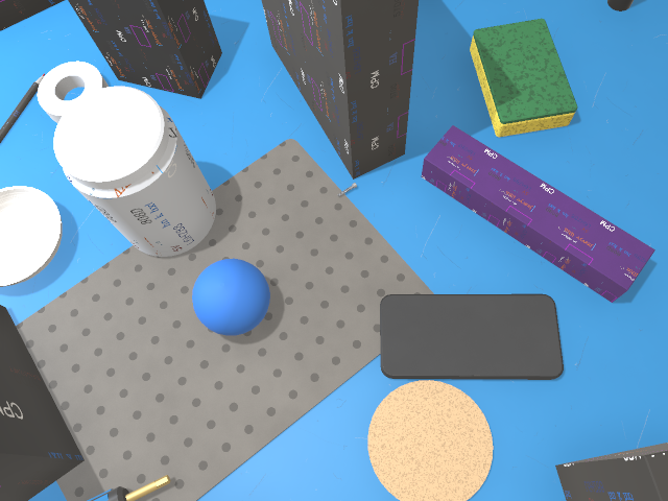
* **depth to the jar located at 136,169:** 0.415 metres
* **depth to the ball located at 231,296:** 0.460 metres
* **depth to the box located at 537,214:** 0.501 metres
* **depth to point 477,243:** 0.533 metres
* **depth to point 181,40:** 0.542 metres
